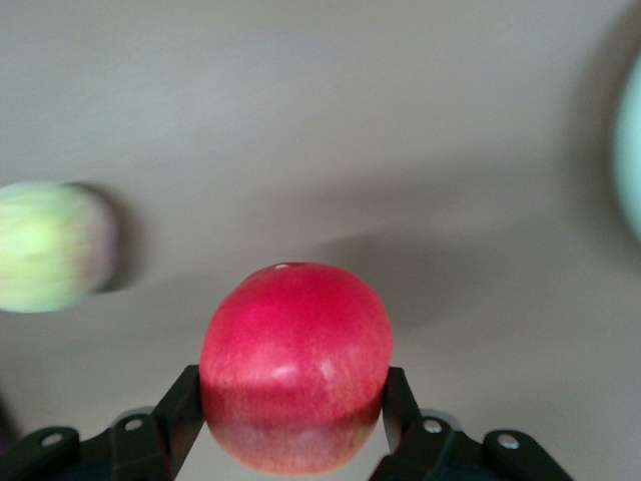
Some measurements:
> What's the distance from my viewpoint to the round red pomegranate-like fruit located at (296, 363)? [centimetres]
Roughly 12.4 cm
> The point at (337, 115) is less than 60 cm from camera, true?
Yep
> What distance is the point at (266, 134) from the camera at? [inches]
Roughly 10.3 in
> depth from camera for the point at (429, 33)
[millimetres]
Roughly 250 mm
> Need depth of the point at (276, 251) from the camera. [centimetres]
Roughly 27.9 cm
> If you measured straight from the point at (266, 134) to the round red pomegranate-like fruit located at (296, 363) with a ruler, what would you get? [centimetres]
Roughly 17.8 cm
